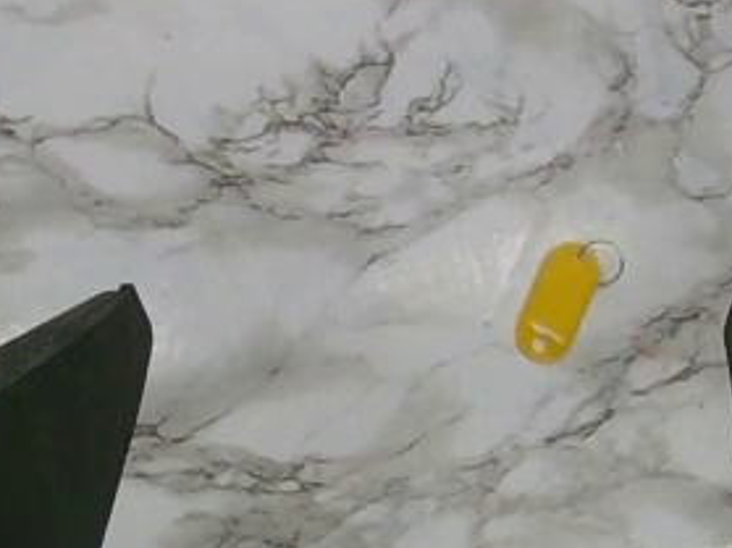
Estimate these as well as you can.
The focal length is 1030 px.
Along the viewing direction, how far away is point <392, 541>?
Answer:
Around 0.364 metres.
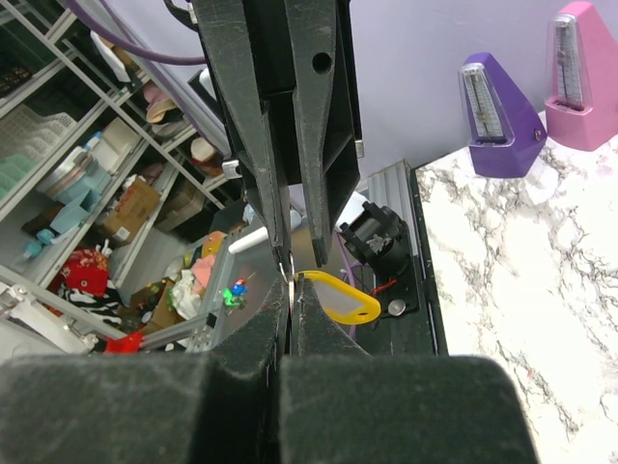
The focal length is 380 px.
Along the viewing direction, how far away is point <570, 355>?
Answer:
Around 0.432 metres.
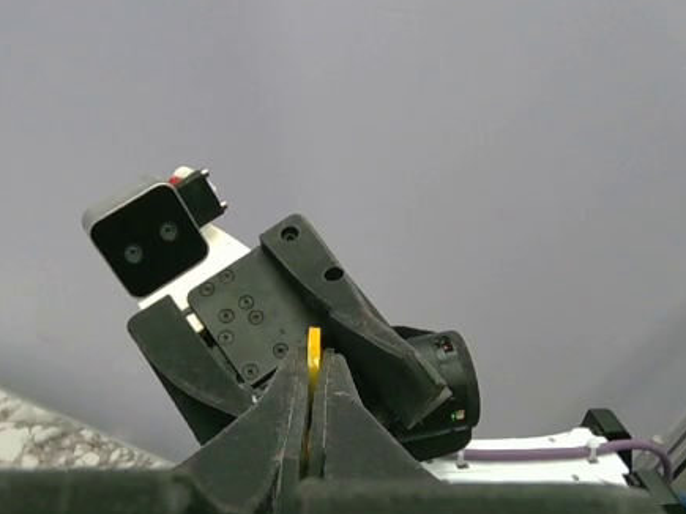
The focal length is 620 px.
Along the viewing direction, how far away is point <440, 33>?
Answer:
Around 0.602 metres.
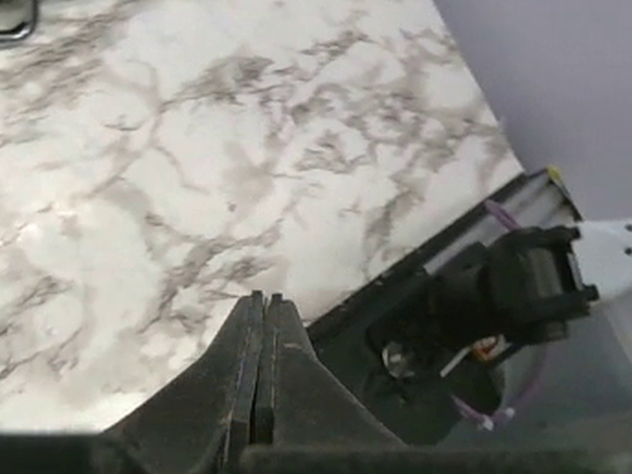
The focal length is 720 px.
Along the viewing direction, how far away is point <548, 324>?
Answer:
Around 0.547 metres.
